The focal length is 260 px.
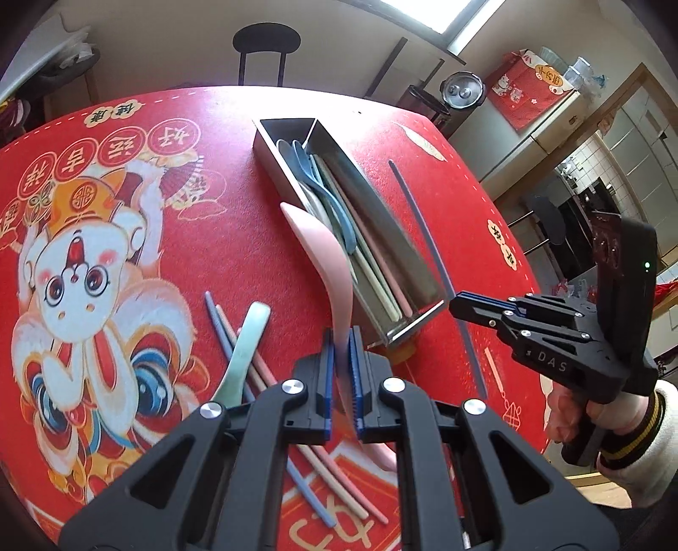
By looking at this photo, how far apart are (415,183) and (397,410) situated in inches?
15.42

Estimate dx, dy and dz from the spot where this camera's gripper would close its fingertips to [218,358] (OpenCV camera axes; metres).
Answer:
(-0.093, 0.032, 0.049)

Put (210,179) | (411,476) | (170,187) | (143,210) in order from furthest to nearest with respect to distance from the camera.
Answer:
(210,179)
(170,187)
(143,210)
(411,476)

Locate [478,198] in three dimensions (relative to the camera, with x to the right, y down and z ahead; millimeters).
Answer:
(300, -159, 491)

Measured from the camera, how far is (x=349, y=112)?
0.428 metres

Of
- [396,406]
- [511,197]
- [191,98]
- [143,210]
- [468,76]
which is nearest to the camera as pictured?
[396,406]

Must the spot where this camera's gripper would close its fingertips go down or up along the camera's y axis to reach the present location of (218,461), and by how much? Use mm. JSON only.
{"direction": "down", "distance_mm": 18}

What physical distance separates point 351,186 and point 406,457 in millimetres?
287

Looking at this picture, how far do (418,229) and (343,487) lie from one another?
32.0 centimetres

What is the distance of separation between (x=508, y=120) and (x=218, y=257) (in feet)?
6.082

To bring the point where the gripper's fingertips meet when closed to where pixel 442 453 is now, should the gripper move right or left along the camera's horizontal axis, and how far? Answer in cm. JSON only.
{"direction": "right", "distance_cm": 2.7}

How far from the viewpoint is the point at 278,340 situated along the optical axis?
20.7 centimetres

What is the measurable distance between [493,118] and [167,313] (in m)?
1.965

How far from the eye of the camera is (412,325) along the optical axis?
0.219 metres

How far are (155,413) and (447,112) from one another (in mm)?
1536

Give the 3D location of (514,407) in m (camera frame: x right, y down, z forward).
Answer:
(0.259, 0.200, 0.283)

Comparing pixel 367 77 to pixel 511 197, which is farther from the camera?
pixel 511 197

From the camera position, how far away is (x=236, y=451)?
62mm

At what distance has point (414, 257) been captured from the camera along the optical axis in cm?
26.2

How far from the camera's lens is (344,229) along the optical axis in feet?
0.859

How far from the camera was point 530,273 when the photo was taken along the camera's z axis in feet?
1.527

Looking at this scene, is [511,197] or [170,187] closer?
[170,187]

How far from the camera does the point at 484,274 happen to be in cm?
37.6

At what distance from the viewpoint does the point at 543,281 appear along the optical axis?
2.285 metres

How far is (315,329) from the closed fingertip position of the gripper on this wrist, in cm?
9.7

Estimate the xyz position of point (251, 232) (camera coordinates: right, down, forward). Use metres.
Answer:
(-0.084, -0.038, 0.239)

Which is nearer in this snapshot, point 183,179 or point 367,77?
point 183,179
